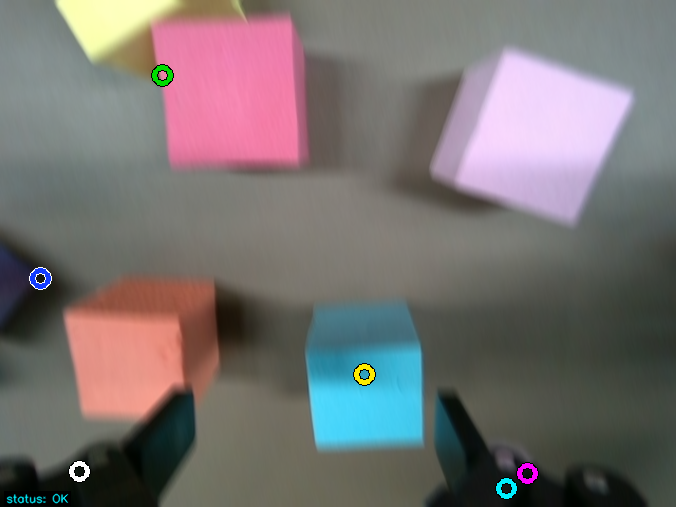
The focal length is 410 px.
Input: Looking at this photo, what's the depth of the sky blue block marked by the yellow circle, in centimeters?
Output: 21.0 cm
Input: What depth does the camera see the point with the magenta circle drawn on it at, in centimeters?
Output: 10.1 cm
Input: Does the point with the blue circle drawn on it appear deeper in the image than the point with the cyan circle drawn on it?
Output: yep
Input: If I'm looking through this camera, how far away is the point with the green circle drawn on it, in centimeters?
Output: 17.5 cm
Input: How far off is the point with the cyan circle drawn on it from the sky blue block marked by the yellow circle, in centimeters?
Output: 11.9 cm
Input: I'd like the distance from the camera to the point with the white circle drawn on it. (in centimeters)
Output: 9.8 cm
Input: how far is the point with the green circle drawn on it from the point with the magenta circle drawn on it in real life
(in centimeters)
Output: 19.6 cm
